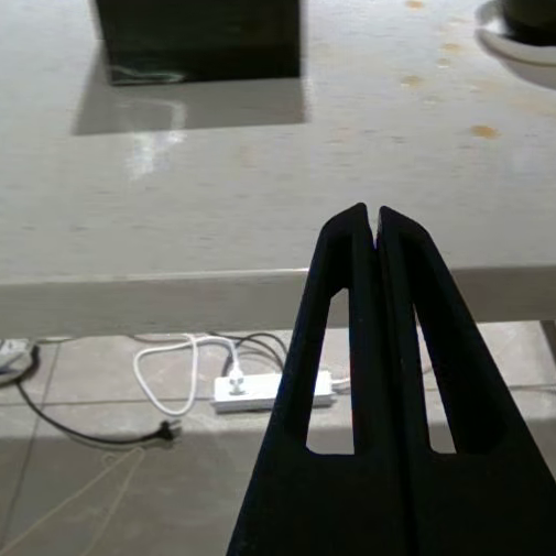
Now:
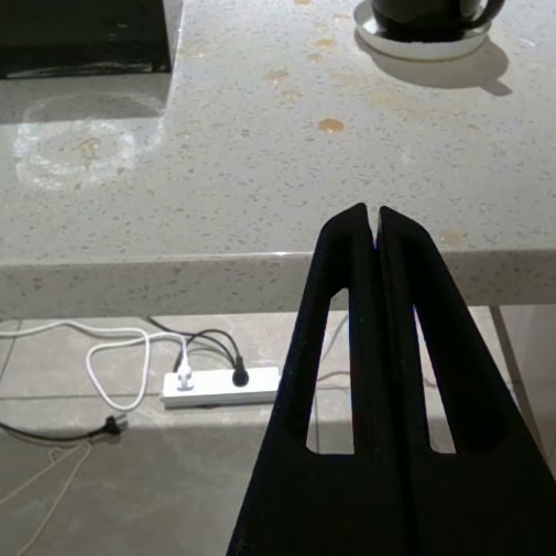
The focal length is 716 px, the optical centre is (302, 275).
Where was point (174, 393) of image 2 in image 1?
[226, 398]
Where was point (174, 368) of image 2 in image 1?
[223, 372]
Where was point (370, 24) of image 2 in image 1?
[494, 28]
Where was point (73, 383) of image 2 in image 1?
[122, 388]
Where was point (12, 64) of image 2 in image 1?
[139, 69]
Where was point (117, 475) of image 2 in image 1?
[172, 480]
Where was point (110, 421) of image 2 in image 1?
[164, 426]
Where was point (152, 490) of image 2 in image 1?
[208, 496]
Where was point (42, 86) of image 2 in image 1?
[174, 92]
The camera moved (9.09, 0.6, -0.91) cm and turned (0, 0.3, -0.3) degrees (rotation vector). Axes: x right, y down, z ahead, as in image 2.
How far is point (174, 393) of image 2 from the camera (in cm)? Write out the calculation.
Same point in image 1: (226, 398)
Lens distortion: small
Corrected for the turn = (226, 398) rotated by (0, -0.3, 0.3) degrees = (222, 398)
Parallax in x = 222 − 174 = 48 px
Pixels from centre = 222 − 302 = -80 px
Depth = (focal length × move right − pixels from centre × move ahead) / parallax = (716 × 9.09 − (-80) × (-0.91)) / 48 = (6508.44 − 72.8) / 48 = 6435.64 / 48 = 134.1 cm
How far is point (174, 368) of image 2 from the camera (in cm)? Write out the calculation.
Same point in image 1: (223, 372)
Lens distortion: small
Corrected for the turn = (223, 372) rotated by (0, -0.3, 0.3) degrees = (219, 372)
Parallax in x = 219 − 174 = 45 px
Pixels from centre = 219 − 302 = -83 px
Depth = (focal length × move right − pixels from centre × move ahead) / parallax = (716 × 9.09 − (-83) × (-0.91)) / 45 = (6508.44 − 75.53) / 45 = 6432.91 / 45 = 143.0 cm
